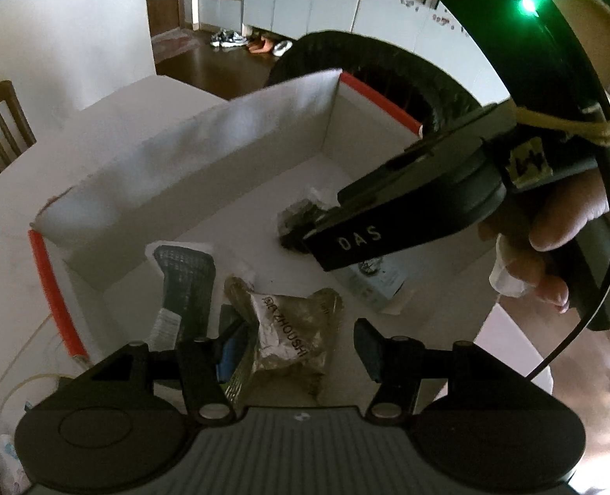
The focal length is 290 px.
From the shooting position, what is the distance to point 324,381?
0.19 meters

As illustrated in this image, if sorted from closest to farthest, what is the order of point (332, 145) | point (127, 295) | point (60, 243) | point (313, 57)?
point (60, 243) < point (127, 295) < point (332, 145) < point (313, 57)

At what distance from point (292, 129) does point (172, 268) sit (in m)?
0.17

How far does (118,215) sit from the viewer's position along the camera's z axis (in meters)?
0.18

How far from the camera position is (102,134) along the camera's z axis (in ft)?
1.00

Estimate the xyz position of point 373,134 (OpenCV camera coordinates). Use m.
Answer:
(0.063, -0.103, 0.249)

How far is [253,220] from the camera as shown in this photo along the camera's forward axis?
0.881 ft

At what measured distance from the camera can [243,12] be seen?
5.781ft

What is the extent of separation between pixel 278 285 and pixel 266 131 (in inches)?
5.20

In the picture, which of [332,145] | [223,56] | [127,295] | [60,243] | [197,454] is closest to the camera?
[197,454]

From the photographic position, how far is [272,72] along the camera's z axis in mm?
580

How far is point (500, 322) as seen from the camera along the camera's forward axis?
25.8cm

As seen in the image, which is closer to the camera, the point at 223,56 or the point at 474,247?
the point at 474,247

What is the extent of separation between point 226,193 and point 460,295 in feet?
0.71

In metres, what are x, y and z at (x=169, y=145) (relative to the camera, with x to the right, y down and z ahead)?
(-0.091, -0.070, 0.174)

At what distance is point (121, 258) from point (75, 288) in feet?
0.23

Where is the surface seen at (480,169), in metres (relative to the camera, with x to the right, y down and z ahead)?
(0.053, -0.024, 0.074)

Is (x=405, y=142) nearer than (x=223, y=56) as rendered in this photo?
Yes

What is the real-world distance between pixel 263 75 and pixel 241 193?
1.87 metres

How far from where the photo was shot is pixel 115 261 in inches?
7.92

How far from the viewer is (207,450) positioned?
0.147ft

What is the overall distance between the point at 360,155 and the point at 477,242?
0.461 ft

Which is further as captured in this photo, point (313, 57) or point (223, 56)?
point (223, 56)
